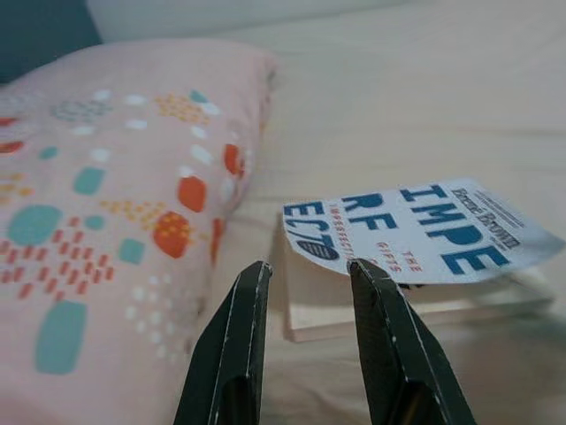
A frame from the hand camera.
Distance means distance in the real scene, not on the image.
How far do you reckon the spot at (79, 160) is from the spot at (502, 266)? Round it.
33 cm
distance from camera to the spot at (327, 297)? Round it.
31 cm
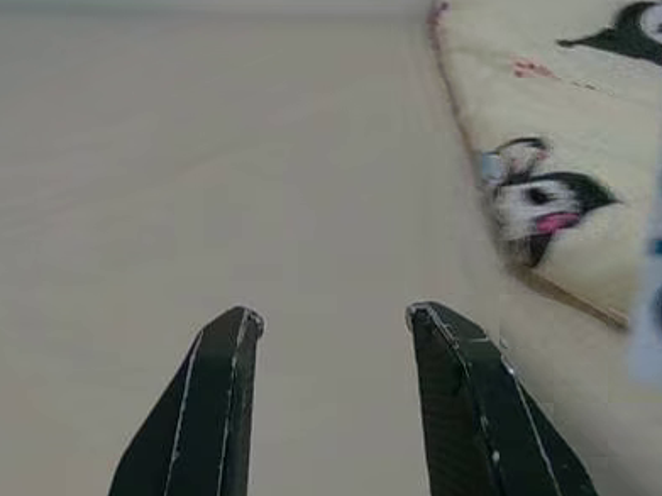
How far do you reckon the spot at (605, 317) is from the spot at (427, 176)? Round it.
22 cm
distance from camera to the spot at (427, 176)? Round it.
71 cm
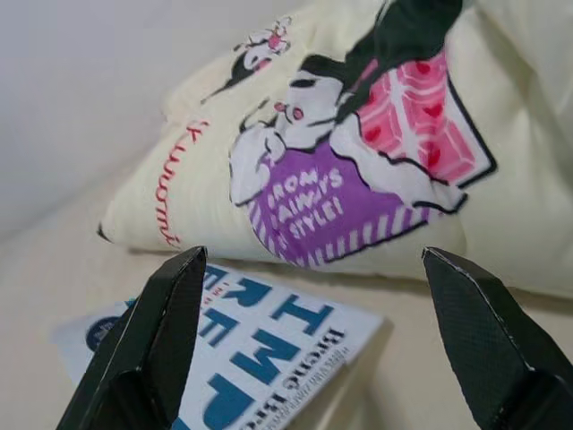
How far do you reckon the spot at (433, 159) is from the spot at (62, 224)? Round it.
85 cm
distance from camera to the spot at (551, 113)? Round it.
13 cm
